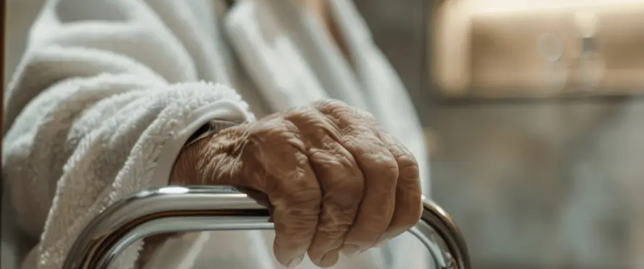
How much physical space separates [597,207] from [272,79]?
0.82 meters

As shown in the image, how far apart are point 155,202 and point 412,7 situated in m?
1.12

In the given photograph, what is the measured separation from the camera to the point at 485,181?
1396 mm

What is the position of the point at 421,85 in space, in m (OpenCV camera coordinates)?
(0.18, -0.09, 1.44)

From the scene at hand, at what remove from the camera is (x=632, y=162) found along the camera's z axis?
127 cm

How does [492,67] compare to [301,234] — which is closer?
[301,234]

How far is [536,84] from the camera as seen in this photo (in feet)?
4.57

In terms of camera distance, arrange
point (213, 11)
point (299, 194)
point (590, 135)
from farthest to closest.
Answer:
point (590, 135), point (213, 11), point (299, 194)

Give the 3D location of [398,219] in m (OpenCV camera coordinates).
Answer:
(0.04, 0.04, 0.37)

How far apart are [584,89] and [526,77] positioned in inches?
4.9

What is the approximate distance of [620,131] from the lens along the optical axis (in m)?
1.28

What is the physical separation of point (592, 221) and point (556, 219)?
6cm

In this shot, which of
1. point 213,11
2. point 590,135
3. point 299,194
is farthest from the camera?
point 590,135

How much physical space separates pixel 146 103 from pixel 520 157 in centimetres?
98

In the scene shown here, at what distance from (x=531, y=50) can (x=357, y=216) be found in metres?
1.14

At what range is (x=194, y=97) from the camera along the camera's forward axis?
18.5 inches

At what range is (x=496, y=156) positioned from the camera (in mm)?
1380

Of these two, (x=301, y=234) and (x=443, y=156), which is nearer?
(x=301, y=234)

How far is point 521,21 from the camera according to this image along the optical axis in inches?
57.0

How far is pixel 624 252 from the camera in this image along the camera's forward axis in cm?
129

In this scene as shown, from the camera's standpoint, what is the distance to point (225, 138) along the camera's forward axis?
0.43 meters

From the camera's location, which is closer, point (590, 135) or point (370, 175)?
point (370, 175)

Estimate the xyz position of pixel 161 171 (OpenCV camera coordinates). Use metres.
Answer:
(-0.09, 0.02, 0.46)
